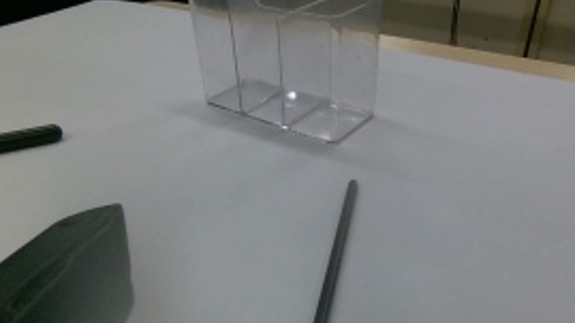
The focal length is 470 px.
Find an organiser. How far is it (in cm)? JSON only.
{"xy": [287, 48], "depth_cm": 29.1}
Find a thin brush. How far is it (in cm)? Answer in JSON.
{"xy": [325, 296], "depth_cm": 20.2}
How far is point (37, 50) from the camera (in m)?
0.491
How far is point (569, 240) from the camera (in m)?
0.230
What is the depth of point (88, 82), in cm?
41.6
